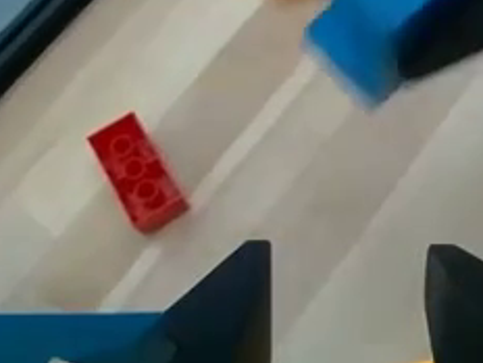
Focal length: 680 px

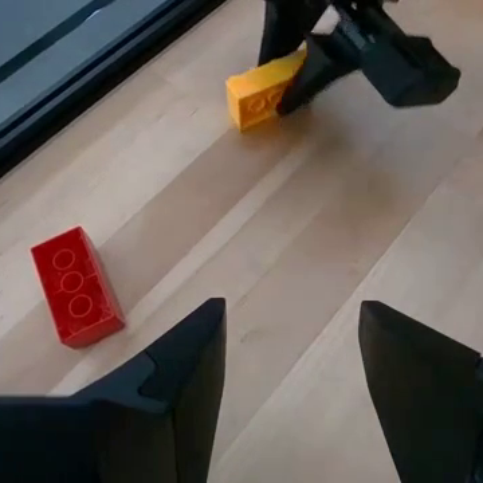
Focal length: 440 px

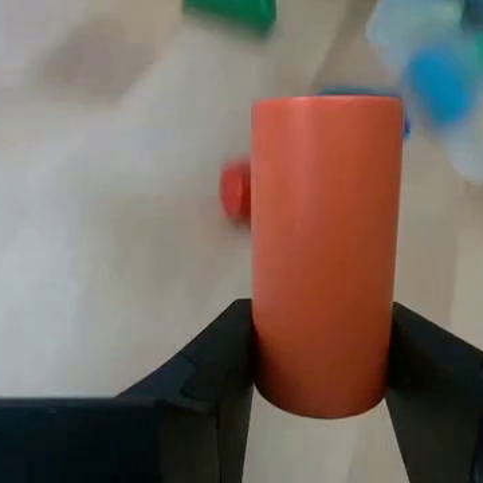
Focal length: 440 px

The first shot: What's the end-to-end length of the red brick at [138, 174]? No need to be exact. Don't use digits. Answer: Sixty-nine millimetres.
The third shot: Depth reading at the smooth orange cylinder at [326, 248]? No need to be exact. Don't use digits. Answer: Seventy-six millimetres.
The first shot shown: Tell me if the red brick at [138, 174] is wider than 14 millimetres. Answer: Yes.
